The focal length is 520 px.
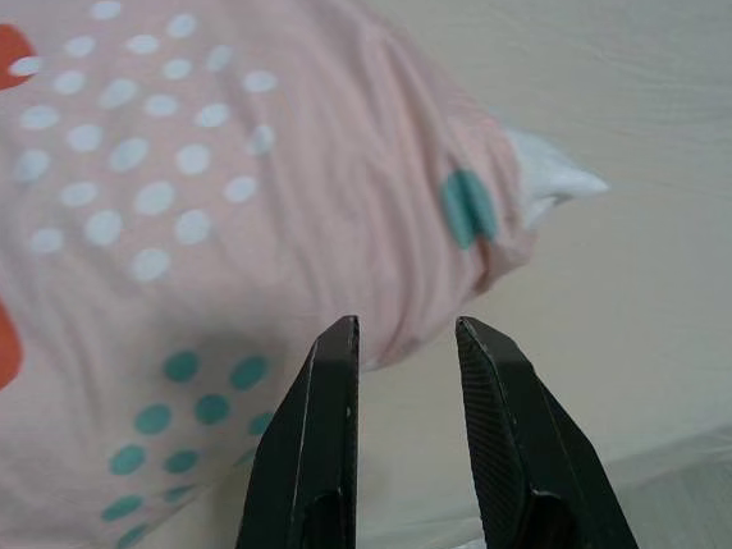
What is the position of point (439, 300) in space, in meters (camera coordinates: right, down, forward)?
(0.037, 0.012, 0.259)

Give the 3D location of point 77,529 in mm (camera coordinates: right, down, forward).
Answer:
(-116, 103, 209)

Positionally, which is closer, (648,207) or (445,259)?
(445,259)

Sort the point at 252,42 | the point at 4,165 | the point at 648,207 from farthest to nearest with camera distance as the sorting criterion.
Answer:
the point at 648,207 > the point at 252,42 > the point at 4,165

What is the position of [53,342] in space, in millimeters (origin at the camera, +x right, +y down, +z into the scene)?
(-118, 25, 194)

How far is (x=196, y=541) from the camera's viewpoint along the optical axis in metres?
0.28

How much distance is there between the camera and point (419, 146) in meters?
0.24

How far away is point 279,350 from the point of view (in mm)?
231

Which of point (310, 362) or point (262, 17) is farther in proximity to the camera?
point (262, 17)

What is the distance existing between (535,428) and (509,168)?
0.18 m

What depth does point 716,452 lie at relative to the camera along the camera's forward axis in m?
0.36

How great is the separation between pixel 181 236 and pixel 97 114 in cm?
6.2

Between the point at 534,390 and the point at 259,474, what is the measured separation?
45mm

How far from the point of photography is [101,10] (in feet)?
0.75

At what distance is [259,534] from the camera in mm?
64

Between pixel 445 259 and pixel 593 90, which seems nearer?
pixel 445 259

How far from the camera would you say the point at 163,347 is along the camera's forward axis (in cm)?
20.8

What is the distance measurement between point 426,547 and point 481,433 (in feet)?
0.80

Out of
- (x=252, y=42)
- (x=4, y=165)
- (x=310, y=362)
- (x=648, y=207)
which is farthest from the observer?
(x=648, y=207)

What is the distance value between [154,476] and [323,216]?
0.436 ft

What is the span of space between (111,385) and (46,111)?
0.376 feet

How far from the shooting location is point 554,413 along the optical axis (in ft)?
0.26

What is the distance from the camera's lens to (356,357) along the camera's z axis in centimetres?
9.5
